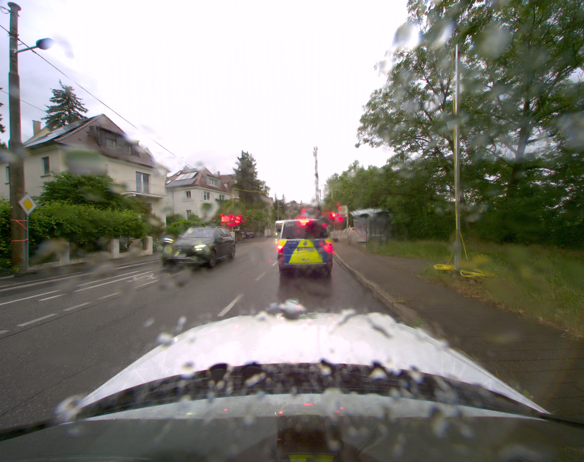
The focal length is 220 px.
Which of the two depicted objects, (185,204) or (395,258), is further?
(185,204)

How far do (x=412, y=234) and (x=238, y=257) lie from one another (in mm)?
15070

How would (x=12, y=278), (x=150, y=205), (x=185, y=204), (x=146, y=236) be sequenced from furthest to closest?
1. (x=185, y=204)
2. (x=150, y=205)
3. (x=146, y=236)
4. (x=12, y=278)

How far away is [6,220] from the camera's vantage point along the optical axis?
7532mm

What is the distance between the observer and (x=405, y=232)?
1946 centimetres

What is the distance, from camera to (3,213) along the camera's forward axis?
7491 millimetres

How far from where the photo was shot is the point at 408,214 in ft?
61.3

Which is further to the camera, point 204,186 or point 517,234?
point 204,186

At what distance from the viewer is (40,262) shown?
8.55m

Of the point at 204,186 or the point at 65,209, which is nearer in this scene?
the point at 65,209

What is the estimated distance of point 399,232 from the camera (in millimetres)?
22327

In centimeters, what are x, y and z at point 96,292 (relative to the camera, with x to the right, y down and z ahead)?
(-513, 158, 561)

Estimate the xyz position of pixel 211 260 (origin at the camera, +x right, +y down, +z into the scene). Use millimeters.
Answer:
(-3571, 1264, 9190)

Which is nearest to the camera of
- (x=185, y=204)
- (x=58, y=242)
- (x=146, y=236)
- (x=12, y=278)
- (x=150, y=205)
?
(x=12, y=278)

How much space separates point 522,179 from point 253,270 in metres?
16.0

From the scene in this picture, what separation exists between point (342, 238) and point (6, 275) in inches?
874

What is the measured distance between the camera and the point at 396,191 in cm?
1360

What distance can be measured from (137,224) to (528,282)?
661 inches

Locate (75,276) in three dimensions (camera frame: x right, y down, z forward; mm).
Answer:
(-7602, 1572, 7523)

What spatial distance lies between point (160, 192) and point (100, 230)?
14.1m

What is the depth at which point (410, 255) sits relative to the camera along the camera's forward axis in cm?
1057

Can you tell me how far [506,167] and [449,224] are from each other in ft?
15.7

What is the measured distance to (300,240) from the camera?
7105 mm
